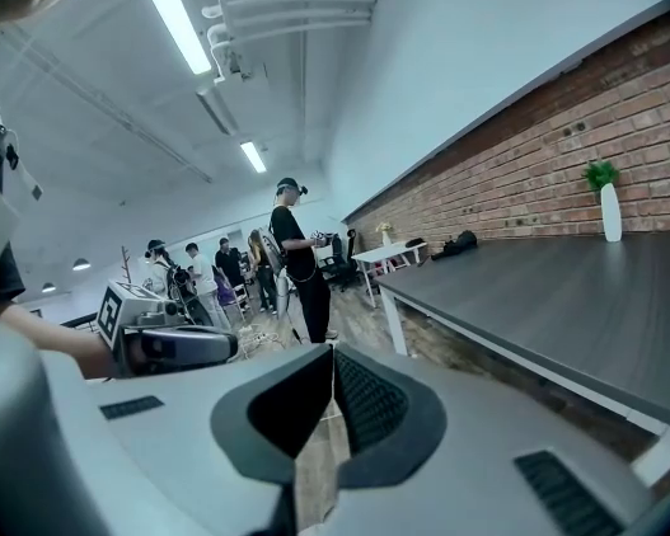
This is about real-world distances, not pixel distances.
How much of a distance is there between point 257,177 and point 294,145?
4.435 ft

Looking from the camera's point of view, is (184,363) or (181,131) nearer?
(184,363)

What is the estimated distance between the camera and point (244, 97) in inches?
60.35

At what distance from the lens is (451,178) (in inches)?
46.85

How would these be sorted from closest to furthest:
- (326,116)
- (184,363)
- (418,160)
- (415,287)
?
(184,363) → (415,287) → (418,160) → (326,116)

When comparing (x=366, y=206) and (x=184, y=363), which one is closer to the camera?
(x=184, y=363)

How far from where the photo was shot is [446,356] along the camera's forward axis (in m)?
1.26

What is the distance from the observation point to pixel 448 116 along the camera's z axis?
0.84m

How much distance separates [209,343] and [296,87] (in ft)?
10.66

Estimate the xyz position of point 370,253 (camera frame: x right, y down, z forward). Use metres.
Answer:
(0.420, -0.170, 2.224)

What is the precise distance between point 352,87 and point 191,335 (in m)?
2.72

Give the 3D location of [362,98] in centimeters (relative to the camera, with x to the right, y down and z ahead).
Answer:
(31.4, -185.9, 163.1)

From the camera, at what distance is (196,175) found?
3845 mm

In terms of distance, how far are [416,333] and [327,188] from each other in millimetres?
3917

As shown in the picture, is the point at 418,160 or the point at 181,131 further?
the point at 181,131

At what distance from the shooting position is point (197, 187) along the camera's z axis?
158.04 inches

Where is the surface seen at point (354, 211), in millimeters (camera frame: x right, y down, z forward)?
(345, -1016, 3323)

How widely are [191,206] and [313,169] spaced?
330.7 centimetres

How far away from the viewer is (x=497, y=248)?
833 millimetres

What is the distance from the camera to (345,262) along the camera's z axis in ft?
12.92

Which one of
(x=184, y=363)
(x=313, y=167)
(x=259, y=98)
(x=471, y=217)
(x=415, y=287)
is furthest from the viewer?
(x=313, y=167)

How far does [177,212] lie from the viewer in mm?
3983

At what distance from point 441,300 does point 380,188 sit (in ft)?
6.01
